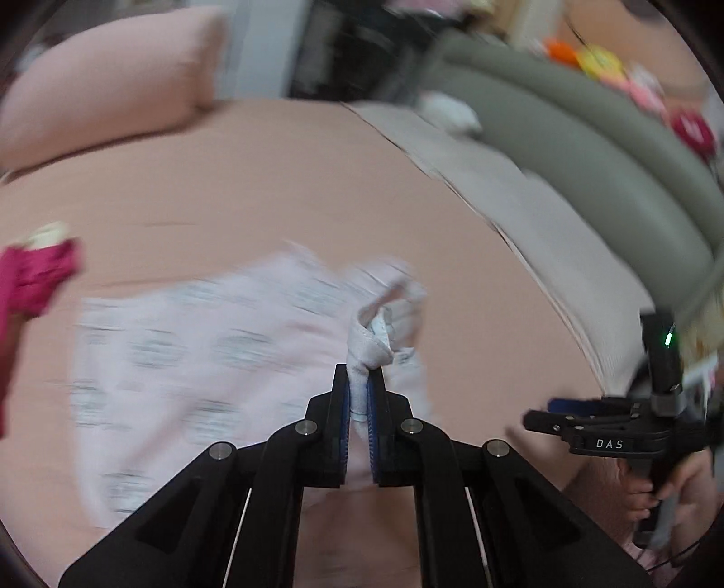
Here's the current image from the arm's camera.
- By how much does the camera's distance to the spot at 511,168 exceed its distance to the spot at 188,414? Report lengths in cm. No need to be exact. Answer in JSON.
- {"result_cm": 57}
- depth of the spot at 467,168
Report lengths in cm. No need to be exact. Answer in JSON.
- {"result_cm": 70}
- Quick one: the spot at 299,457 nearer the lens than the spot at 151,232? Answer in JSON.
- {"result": true}
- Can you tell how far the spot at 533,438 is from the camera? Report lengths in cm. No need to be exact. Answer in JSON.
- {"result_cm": 24}
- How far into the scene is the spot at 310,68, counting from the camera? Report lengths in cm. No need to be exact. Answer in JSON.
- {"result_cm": 145}
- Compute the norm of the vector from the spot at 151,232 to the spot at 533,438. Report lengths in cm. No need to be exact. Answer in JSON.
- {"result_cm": 54}
